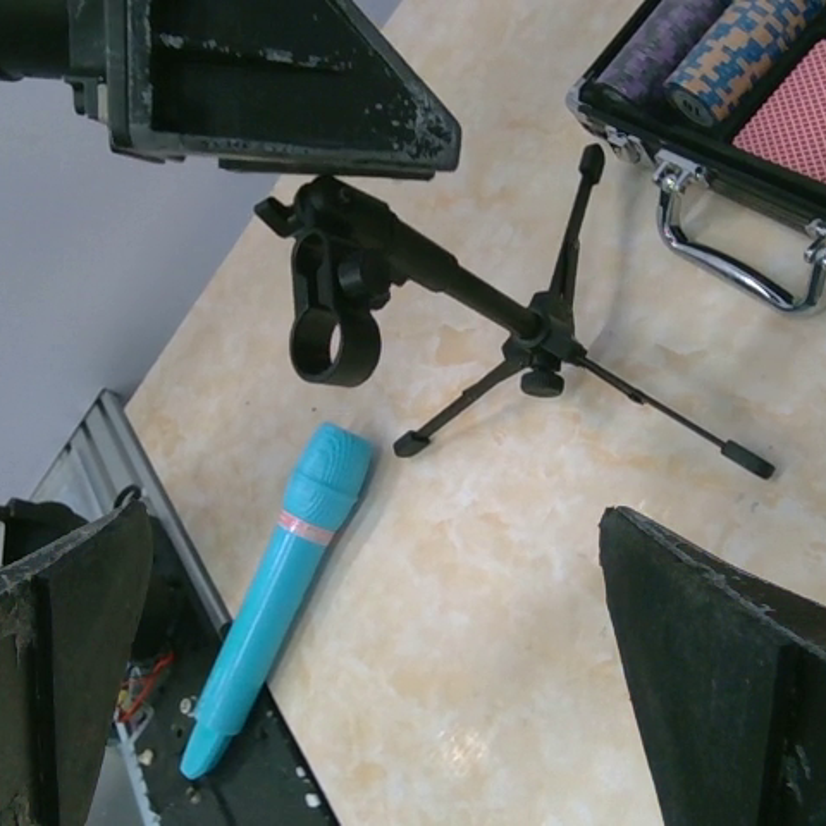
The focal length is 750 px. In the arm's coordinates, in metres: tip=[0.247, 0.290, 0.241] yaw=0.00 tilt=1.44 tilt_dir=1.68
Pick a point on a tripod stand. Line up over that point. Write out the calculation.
Tripod stand: pixel (360, 253)
Where the gripper would land: (729, 693)
Offset right in the image ≈ -0.040 m
Offset up in the image ≈ 0.123 m
Image right, in the arm's axes = (cos(yaw), sin(yaw)) = (cos(0.00), sin(0.00)) = (1.000, 0.000)
Image up, in the arm's axes = (-sin(yaw), cos(yaw)) = (0.000, 1.000)
Move = offset right × image right + offset up × image up = -0.040 × (1.000, 0.000) + 0.123 × (0.000, 1.000) = (-0.040, 0.123) m
Goal = tip + move = (0.247, 0.290) + (-0.040, 0.123) = (0.207, 0.413) m
Length of the move = √((-0.040)² + 0.123²) = 0.129 m
Lined up to begin with (within 0.02 m)? 0.129 ≥ 0.02, so no
